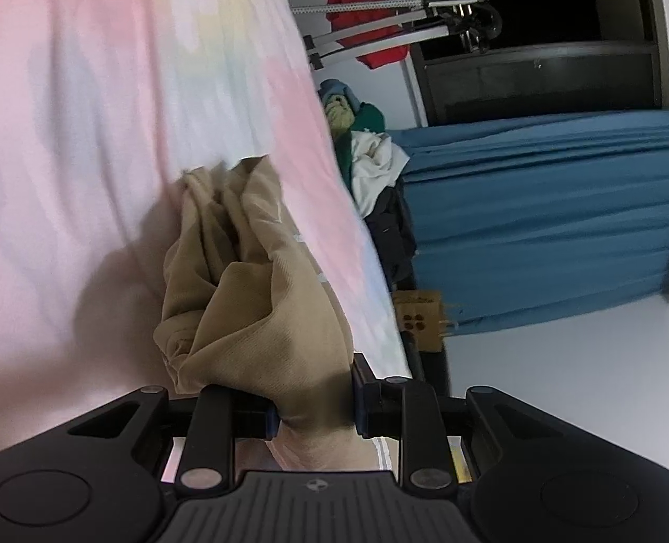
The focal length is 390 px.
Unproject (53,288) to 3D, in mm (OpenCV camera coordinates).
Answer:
(-117, 8, 133)

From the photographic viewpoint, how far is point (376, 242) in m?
1.424

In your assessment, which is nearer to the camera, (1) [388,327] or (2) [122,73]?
(2) [122,73]

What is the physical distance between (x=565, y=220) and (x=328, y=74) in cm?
137.1

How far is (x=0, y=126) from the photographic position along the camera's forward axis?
10.7cm

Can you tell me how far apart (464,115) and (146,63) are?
1.792 meters

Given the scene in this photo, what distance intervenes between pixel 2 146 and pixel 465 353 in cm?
232.8

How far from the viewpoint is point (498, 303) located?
84.15 inches

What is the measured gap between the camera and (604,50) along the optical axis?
133.6cm

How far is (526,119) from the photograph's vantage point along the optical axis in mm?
1493

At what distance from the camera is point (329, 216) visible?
1.903ft

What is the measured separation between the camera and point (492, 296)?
2.110 metres

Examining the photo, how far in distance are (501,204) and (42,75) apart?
1924mm

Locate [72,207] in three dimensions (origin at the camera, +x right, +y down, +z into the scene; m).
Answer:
(-0.118, -0.029, 0.147)

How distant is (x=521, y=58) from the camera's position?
1.482 m

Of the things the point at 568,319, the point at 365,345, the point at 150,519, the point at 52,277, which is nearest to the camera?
the point at 150,519

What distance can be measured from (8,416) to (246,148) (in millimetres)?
301

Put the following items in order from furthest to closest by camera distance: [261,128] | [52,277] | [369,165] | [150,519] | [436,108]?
[436,108] > [369,165] > [261,128] > [52,277] > [150,519]

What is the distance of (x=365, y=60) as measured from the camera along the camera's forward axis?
1.232m

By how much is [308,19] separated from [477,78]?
0.857 meters

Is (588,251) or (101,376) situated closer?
(101,376)

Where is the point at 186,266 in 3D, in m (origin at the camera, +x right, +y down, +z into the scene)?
(-0.061, -0.002, 0.154)

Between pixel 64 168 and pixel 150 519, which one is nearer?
pixel 150 519
